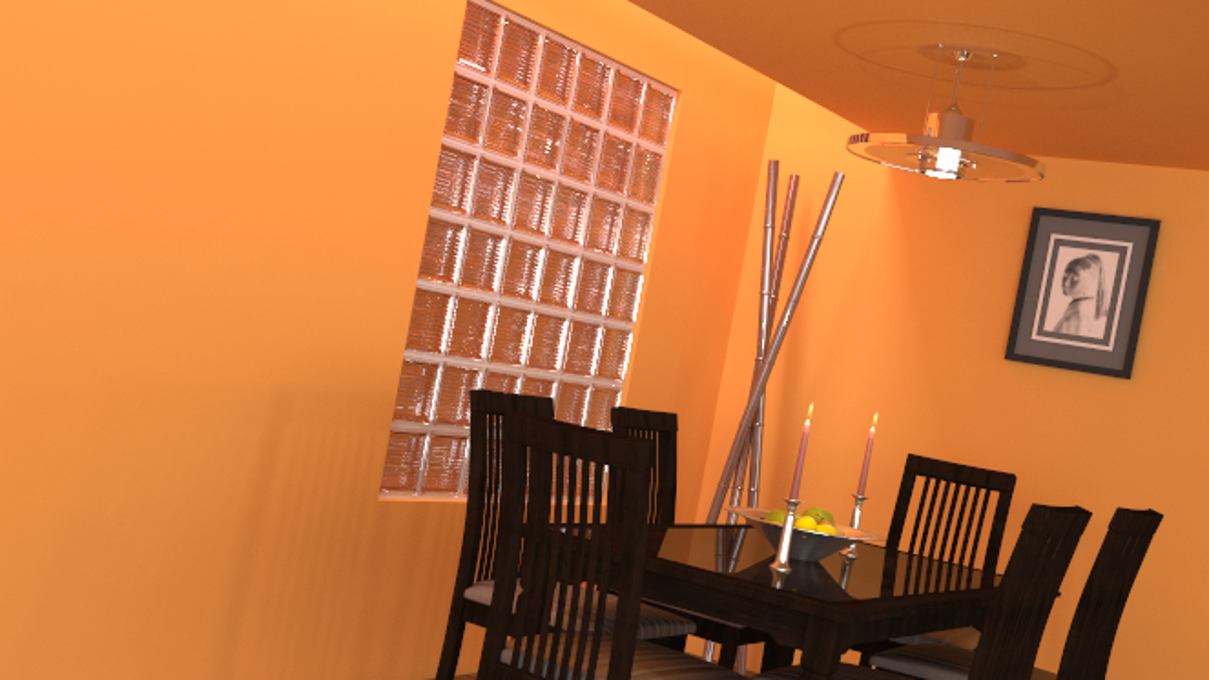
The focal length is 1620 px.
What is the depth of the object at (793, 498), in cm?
306.5
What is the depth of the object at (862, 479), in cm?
356.3
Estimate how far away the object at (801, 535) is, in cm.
333.2
